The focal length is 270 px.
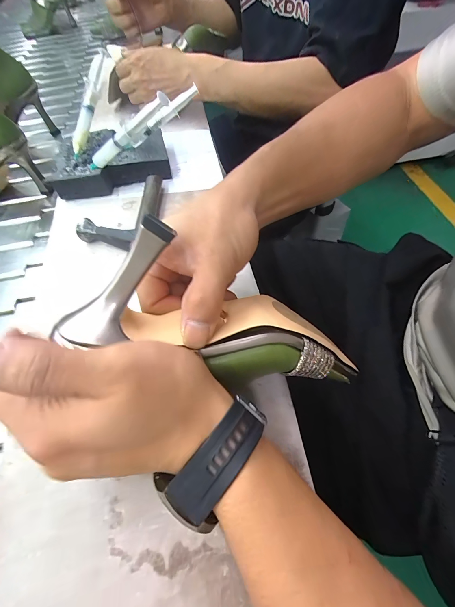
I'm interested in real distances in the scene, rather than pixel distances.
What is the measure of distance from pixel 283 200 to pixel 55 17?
157.8 centimetres

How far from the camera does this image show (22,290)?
0.40m

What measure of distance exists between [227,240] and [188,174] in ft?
1.63

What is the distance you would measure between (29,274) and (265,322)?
0.41 meters

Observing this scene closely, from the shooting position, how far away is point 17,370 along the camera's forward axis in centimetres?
11.2

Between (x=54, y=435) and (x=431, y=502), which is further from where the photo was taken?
(x=431, y=502)

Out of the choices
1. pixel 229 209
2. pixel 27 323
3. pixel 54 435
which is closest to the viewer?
pixel 54 435

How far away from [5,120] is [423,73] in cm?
55.8

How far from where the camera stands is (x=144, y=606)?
0.18 m

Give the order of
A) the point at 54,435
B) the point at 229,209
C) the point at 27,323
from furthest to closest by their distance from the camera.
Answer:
the point at 27,323, the point at 229,209, the point at 54,435

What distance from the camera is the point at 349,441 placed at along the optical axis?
299mm

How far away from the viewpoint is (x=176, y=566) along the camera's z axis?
185 mm

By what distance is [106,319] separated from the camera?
163 millimetres

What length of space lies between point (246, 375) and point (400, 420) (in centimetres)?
21.6

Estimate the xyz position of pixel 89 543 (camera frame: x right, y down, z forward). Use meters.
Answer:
(-0.098, 0.171, 0.195)

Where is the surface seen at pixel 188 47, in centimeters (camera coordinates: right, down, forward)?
(-7.2, -47.7, 51.1)

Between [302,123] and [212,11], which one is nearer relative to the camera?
[302,123]

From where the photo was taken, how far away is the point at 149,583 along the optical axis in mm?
182

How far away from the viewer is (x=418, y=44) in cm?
103.7

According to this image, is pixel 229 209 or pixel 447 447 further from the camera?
pixel 447 447

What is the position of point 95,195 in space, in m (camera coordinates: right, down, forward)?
(-0.194, -0.159, 0.403)

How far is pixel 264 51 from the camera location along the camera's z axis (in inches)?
23.25

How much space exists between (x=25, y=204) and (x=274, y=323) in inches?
23.01
